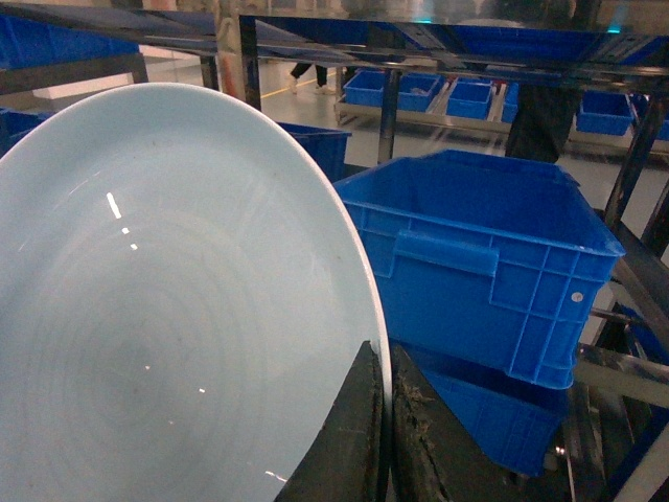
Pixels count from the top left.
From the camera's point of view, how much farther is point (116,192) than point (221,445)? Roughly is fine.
28 mm.
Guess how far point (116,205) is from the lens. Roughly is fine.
144 mm.
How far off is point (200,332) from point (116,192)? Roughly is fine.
60 mm.
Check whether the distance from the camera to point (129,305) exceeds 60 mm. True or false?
True.
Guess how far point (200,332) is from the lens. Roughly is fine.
126 mm.
